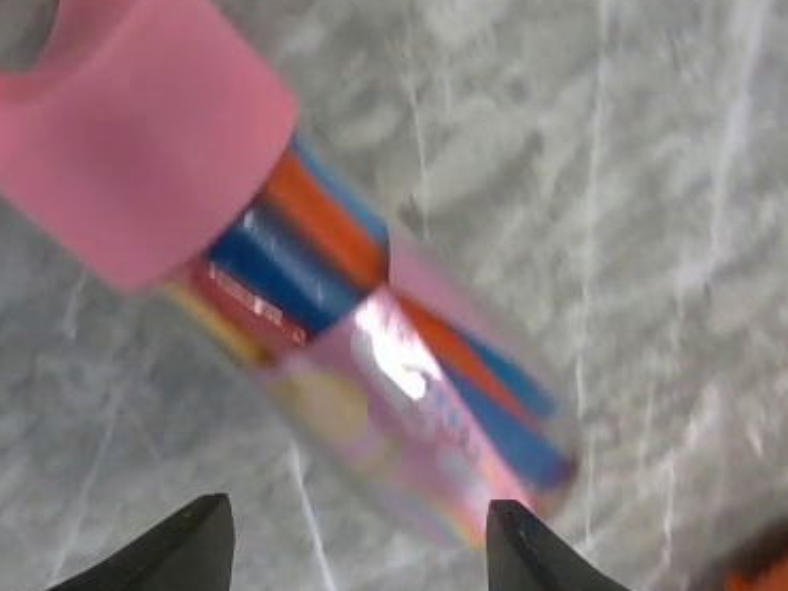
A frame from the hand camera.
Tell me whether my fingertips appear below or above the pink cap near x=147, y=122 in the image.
below

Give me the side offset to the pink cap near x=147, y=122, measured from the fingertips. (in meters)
0.026 m to the left

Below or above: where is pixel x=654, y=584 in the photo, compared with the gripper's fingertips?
below

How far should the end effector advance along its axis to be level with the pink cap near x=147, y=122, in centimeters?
~1.8 cm

